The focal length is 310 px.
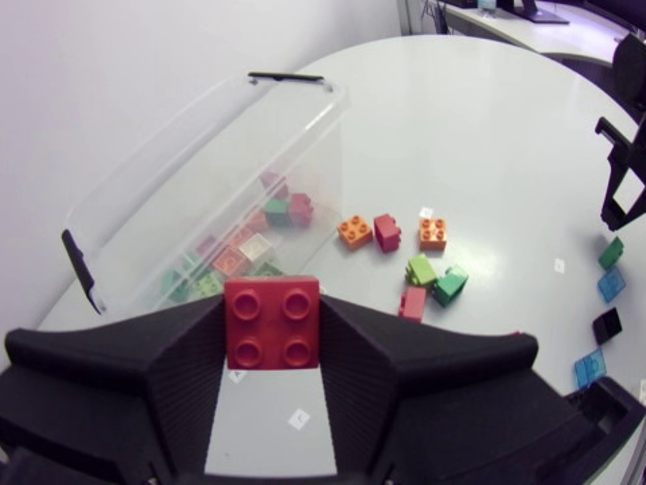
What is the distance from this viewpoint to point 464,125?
46.3 centimetres

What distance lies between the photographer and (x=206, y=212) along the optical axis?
0.38 metres

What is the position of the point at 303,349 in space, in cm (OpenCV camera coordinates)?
(-0.6, 3.5, 9.6)

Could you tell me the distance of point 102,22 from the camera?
302 millimetres

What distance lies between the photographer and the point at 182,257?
0.18 meters

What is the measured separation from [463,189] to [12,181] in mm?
680

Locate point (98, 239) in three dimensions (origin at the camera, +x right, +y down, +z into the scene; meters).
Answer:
(-0.241, 0.000, 0.267)

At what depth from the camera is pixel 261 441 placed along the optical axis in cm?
25.2

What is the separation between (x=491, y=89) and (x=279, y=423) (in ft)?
2.24

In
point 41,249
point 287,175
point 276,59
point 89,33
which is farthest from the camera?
point 276,59

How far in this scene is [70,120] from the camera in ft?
1.11

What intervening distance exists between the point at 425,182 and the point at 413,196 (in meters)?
0.03

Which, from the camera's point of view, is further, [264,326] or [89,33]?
[89,33]

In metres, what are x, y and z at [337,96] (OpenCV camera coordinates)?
(0.016, -0.128, 0.248)

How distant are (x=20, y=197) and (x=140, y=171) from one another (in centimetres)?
27.4

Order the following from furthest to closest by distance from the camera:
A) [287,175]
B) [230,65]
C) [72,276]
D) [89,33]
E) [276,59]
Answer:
[276,59], [230,65], [72,276], [89,33], [287,175]

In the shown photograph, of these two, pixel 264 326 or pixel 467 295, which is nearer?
pixel 264 326

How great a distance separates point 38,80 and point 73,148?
0.458ft

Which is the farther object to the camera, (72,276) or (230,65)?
(230,65)

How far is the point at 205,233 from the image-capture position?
0.609ft

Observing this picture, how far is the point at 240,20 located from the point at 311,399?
71.4cm

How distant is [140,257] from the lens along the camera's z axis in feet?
1.05

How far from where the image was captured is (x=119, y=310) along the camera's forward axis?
15.5cm
